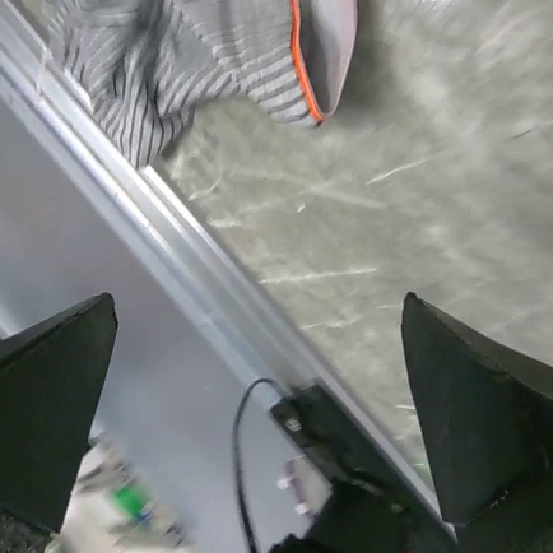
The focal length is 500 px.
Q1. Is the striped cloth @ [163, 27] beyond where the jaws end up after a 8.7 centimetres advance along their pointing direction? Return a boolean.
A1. true

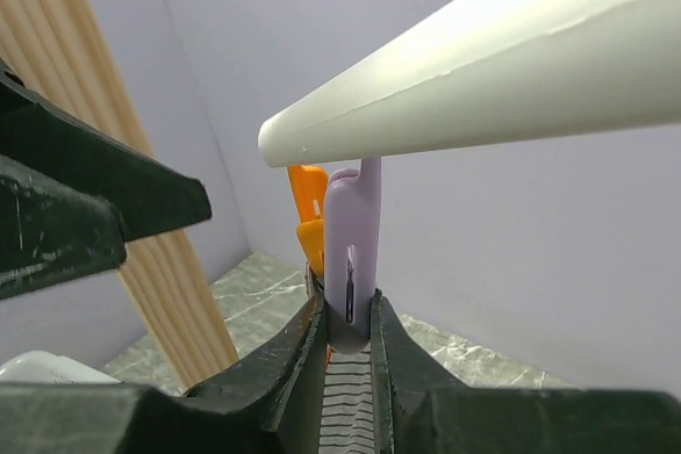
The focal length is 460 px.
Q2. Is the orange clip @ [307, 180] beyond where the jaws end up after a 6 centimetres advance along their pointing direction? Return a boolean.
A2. false

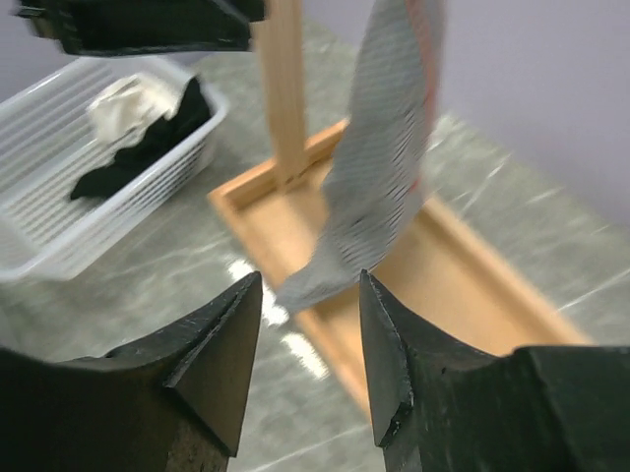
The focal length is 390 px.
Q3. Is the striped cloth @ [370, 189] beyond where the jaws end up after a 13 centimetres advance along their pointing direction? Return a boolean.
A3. true

